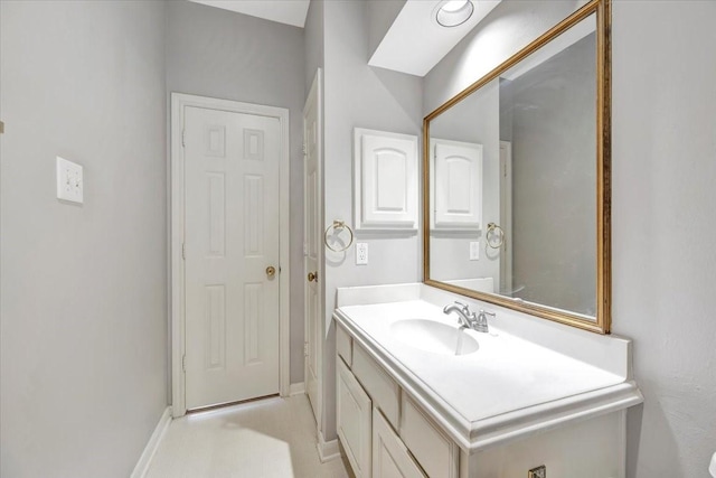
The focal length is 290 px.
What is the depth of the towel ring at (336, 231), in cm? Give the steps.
Edges: (338, 220), (338, 252)
Actual size ≈ 17.4 cm
Size in pixels = 252 - 220 = 32 px
Distance = focal length × actual size / size in pixels = 290 × 17.4 / 32 = 157.7 cm
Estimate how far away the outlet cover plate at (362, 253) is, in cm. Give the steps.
Edges: (362, 242), (362, 265)
Actual size ≈ 12.6 cm
Size in pixels = 265 - 242 = 23 px
Distance = focal length × actual size / size in pixels = 290 × 12.6 / 23 = 158.9 cm
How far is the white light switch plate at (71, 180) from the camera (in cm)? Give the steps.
Edges: (69, 160), (69, 201)
Actual size ≈ 13.1 cm
Size in pixels = 201 - 160 = 41 px
Distance = focal length × actual size / size in pixels = 290 × 13.1 / 41 = 92.7 cm
